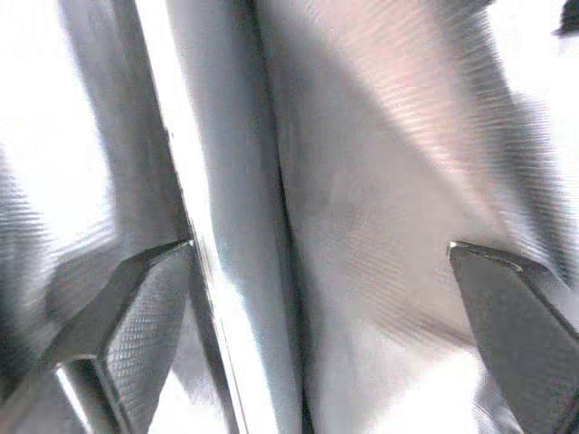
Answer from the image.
> What depth does the camera see point column 121, row 215 at? Use a full sentence.
The range from the camera to point column 121, row 215 is 9.6 cm.
> Measure point column 121, row 215 to point column 500, row 266, straight line. Use a full sentence.
Point column 121, row 215 and point column 500, row 266 sit about 9.5 cm from each other.
> Of point column 351, row 184 and point column 99, row 122, is the latter farther from the camera? (Y/N)
N
